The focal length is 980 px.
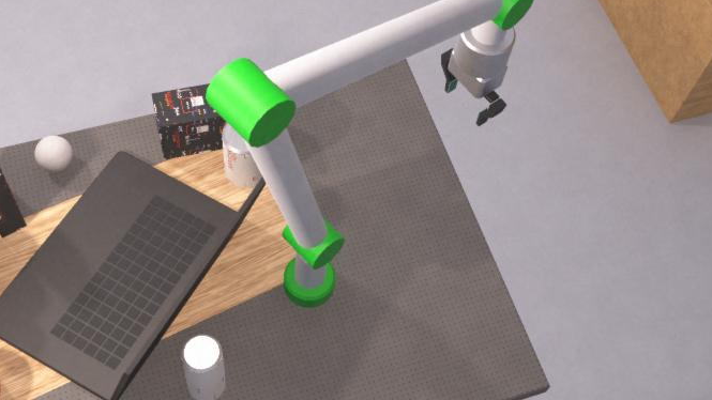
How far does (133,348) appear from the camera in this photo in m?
1.401

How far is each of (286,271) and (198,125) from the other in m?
0.267

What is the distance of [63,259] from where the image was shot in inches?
57.43

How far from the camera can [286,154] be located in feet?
3.358

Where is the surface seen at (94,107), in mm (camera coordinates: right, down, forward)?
(-694, -246, 2588)

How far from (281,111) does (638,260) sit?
5.841 feet

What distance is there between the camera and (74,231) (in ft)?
4.862

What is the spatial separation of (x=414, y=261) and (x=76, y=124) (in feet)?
4.460

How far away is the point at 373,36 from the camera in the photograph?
1.028 metres

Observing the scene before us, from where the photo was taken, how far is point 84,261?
1.460 meters

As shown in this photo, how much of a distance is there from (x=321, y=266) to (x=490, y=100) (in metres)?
0.327

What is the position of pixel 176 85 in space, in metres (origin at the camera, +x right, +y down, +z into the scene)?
(-0.488, -0.312, 2.643)

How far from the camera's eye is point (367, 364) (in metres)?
1.431

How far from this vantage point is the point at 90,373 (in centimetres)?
137.9

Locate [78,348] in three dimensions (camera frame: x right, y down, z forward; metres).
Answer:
(-0.394, 0.210, 1.394)

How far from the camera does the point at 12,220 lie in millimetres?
1459
